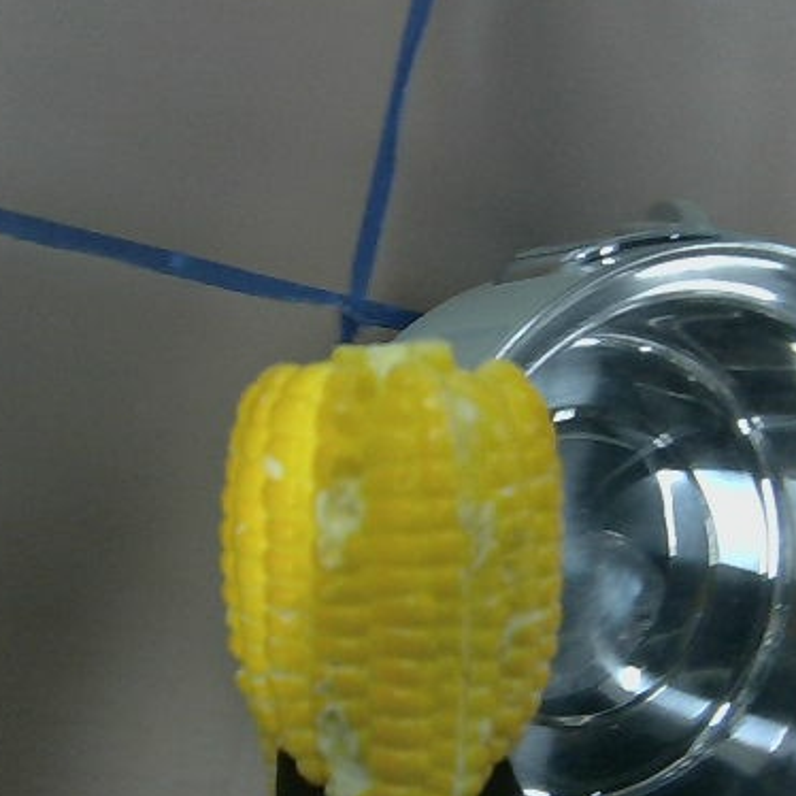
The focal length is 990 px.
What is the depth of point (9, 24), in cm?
38.5
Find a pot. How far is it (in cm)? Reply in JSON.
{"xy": [777, 577], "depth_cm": 39.7}
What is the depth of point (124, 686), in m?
0.403
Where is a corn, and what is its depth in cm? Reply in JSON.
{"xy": [394, 599], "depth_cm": 14.3}
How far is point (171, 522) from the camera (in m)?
0.408
